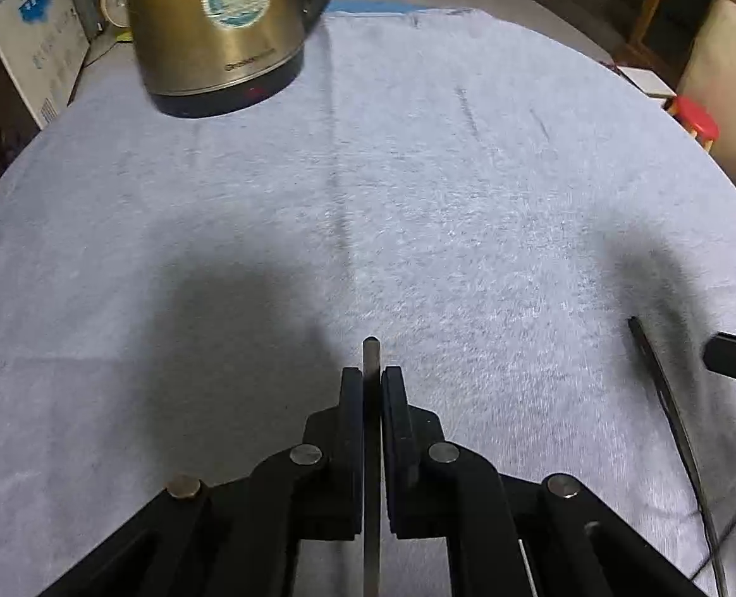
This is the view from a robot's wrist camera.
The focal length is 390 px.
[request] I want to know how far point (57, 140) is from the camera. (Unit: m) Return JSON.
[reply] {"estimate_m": 0.275}
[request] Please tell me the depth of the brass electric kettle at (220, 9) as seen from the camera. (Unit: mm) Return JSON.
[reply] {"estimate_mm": 205}
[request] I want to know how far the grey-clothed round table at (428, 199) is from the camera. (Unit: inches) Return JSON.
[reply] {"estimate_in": 9.7}
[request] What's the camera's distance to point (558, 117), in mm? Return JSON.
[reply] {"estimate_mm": 301}
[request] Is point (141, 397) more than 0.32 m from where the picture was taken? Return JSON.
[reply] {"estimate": false}
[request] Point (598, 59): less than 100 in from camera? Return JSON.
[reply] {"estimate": true}
